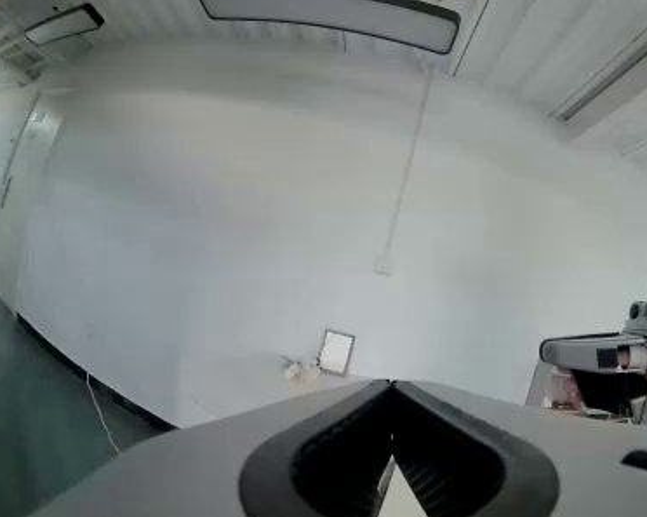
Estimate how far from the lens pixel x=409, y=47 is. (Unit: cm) 129.0
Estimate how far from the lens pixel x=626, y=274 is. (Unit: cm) 102.4
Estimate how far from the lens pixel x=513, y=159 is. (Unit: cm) 123.3
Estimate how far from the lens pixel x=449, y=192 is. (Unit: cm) 128.8
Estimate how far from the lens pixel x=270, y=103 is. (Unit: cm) 151.3
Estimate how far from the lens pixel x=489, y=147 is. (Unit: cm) 126.5
